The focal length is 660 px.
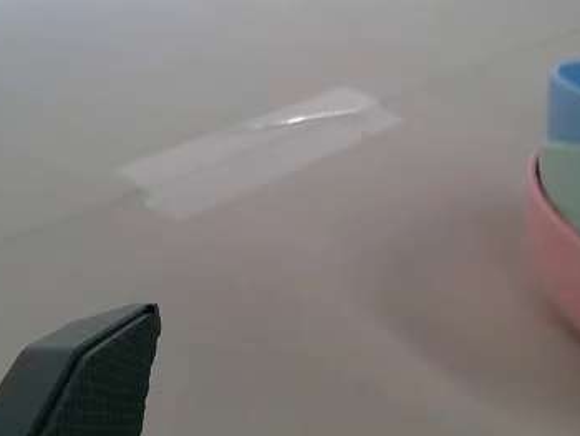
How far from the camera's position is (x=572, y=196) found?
0.717ft

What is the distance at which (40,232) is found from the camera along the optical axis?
29.2cm

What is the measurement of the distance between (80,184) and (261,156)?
0.095 meters

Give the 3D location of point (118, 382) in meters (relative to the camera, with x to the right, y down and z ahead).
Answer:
(-0.022, 0.021, 0.085)

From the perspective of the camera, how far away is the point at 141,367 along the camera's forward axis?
3.75 inches

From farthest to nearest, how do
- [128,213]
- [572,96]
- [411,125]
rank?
[411,125]
[128,213]
[572,96]

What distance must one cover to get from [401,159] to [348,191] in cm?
4.9

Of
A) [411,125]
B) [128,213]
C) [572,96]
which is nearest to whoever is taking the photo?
[572,96]

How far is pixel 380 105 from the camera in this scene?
43.0 cm

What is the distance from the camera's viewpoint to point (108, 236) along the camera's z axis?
29.3 centimetres

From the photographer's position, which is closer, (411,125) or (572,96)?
(572,96)

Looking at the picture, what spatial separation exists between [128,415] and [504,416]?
16.1 centimetres

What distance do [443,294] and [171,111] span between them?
8.64 inches

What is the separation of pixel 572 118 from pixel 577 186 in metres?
0.026

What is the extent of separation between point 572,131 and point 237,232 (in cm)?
14.7

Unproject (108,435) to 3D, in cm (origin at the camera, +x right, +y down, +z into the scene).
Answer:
(-2.2, 2.7, 8.0)

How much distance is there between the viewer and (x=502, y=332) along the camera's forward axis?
24.6cm

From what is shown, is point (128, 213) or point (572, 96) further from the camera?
point (128, 213)

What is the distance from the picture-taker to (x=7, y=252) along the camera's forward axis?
0.916 ft

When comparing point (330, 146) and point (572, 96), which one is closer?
point (572, 96)

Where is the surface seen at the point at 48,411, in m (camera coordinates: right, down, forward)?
(-0.025, 0.020, 0.067)

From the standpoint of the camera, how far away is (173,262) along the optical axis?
0.278 m

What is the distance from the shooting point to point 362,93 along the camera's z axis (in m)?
0.445
